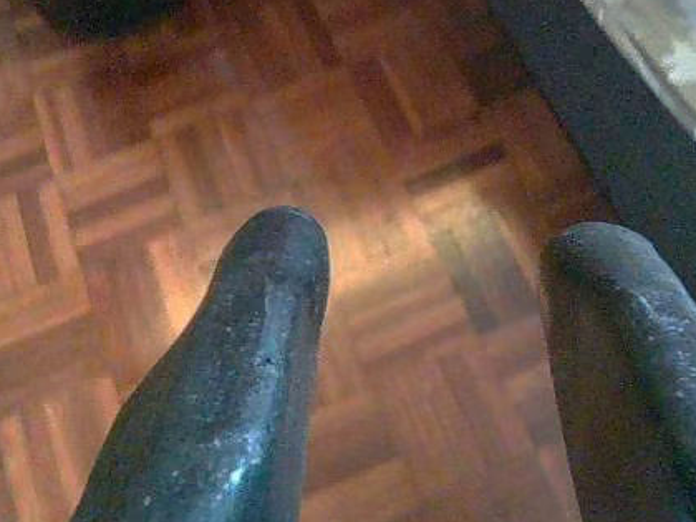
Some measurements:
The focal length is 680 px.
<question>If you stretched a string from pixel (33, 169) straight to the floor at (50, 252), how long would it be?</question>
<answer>About 11.4cm.</answer>
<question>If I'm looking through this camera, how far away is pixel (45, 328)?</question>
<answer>About 76.1cm.</answer>
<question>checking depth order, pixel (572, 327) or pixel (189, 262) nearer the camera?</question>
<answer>Pixel (572, 327).</answer>
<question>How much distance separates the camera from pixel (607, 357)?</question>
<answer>About 7.5cm.</answer>
